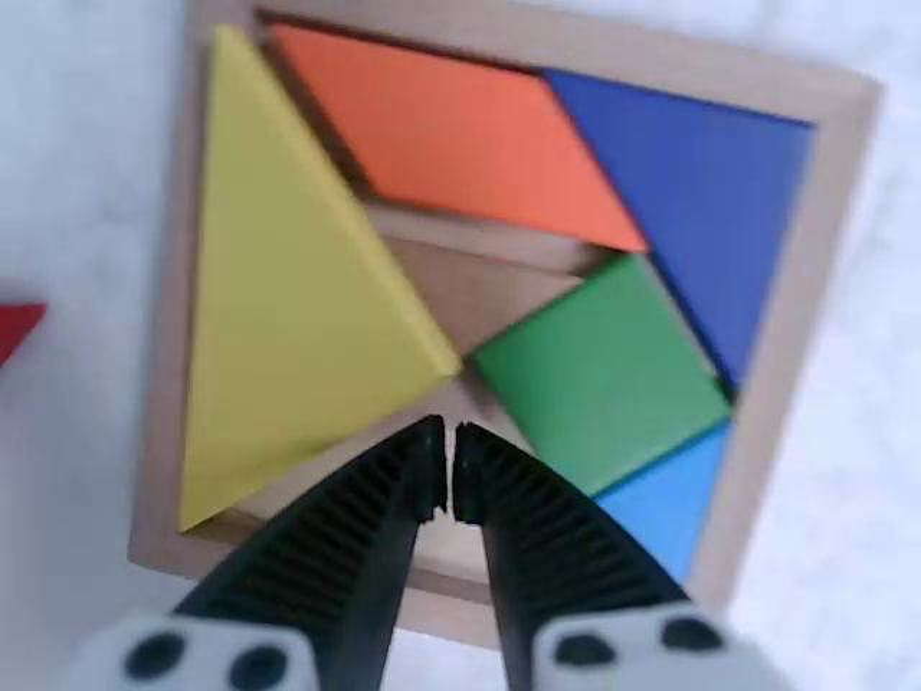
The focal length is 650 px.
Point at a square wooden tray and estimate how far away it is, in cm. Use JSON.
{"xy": [446, 603], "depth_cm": 14.1}
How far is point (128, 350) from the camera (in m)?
0.14
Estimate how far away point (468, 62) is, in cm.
11.7
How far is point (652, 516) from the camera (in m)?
0.14
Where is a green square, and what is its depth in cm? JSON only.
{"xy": [602, 380], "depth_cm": 12.9}
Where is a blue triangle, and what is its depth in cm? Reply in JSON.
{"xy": [705, 173], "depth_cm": 11.7}
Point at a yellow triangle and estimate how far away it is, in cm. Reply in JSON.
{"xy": [318, 341], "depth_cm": 12.0}
